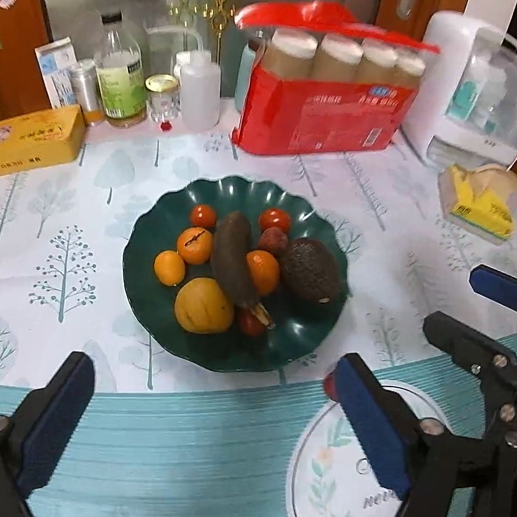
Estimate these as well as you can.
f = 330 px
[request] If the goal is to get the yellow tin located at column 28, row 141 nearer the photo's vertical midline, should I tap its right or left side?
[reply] left
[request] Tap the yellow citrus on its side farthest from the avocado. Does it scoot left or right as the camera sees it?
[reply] right
